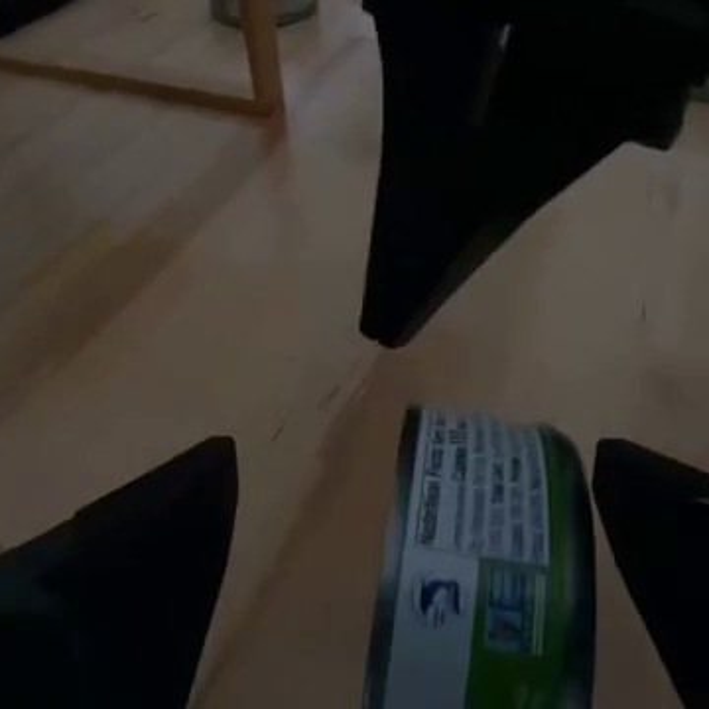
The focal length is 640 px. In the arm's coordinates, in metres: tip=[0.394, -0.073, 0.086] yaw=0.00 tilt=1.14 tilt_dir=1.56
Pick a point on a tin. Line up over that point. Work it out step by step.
Tin: pixel (491, 558)
Spot straight below the gripper: (425, 474)
Error right in the image ≈ 0.009 m
Error up in the image ≈ -0.015 m
Image right, in the arm's axes = (cos(yaw), sin(yaw)) = (cos(0.00), sin(0.00)) = (1.000, 0.000)
Image up, in the arm's axes = (-sin(yaw), cos(yaw)) = (0.000, 1.000)
Move = error right × image right + error up × image up = 0.009 × (1.000, 0.000) + (-0.015) × (0.000, 1.000) = (0.009, -0.015) m
Goal = tip + move = (0.394, -0.073) + (0.009, -0.015) = (0.403, -0.088) m
Distance to move = √(0.009² + (-0.015)²) = 0.017 m
Already lined up (within 0.02 m)? 0.017 < 0.02, so yes
